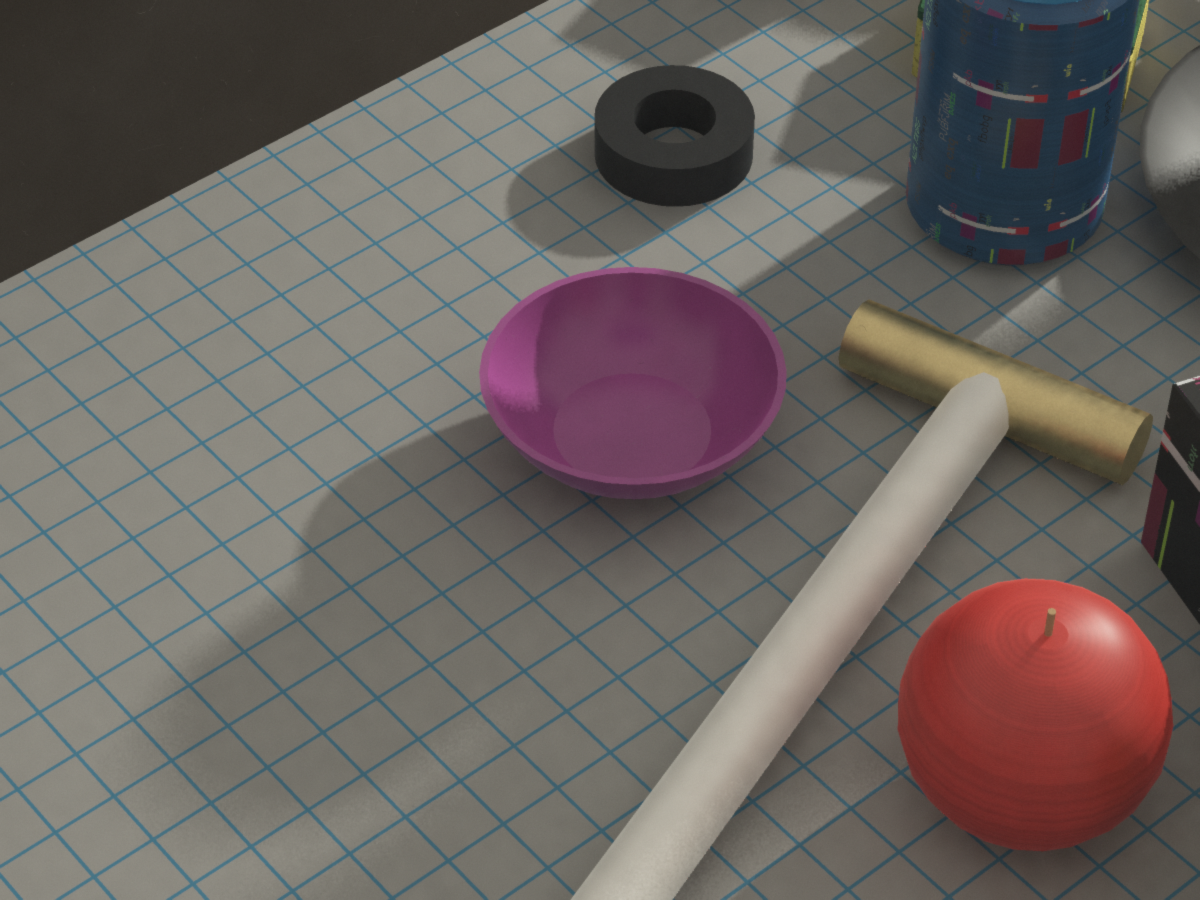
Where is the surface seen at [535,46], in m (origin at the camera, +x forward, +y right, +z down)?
(1.193, -0.026, -0.164)

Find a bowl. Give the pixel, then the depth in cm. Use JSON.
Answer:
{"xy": [632, 380], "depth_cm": 105.5}

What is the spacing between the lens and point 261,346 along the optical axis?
1.073 metres

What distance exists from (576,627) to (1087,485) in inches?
7.46

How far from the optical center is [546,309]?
104.7 centimetres

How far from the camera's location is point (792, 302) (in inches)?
42.88

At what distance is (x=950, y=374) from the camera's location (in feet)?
3.384

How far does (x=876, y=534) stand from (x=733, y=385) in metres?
0.095

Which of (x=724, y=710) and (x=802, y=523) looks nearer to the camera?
(x=724, y=710)

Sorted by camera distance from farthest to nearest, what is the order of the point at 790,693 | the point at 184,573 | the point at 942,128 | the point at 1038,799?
the point at 942,128 > the point at 184,573 > the point at 790,693 > the point at 1038,799

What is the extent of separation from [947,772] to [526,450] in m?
0.196

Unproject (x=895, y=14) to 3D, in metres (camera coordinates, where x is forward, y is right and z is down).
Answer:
(1.207, 0.122, -0.179)

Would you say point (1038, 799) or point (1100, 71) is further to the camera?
point (1100, 71)

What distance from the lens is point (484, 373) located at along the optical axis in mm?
1017

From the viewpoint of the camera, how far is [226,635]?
3.211ft

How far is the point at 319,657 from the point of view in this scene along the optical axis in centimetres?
97.2

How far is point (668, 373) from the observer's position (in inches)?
41.58

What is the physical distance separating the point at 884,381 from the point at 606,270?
0.351 feet
